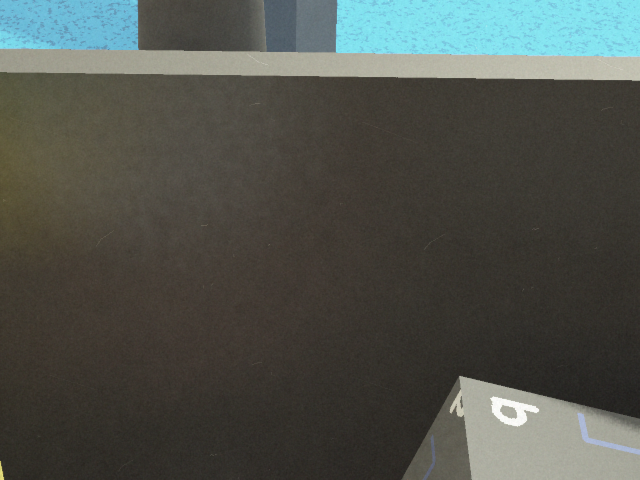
[request] Guess how far the point at x=333, y=417 is from the lens. I need it in inches.
[reply] roughly 13.0 in
[request] What depth does the camera see the point at x=226, y=75 at? I need it in inches.
[reply] roughly 10.8 in
[request] Say the depth of the point at x=417, y=237. I need it in inches.
[reply] roughly 11.7 in
[request] distance from camera to the point at x=434, y=206? I need it in inches.
[reply] roughly 11.5 in
[request] How far is the point at x=434, y=206 to the point at x=126, y=343? I need it in inches.
[reply] roughly 3.0 in
[request] Could you check which is nearer to the camera, the point at x=126, y=343 or the point at x=122, y=19?
[reply] the point at x=126, y=343
[request] What distance is the point at x=180, y=469 from the camera at? I need it in inches.
[reply] roughly 13.4 in
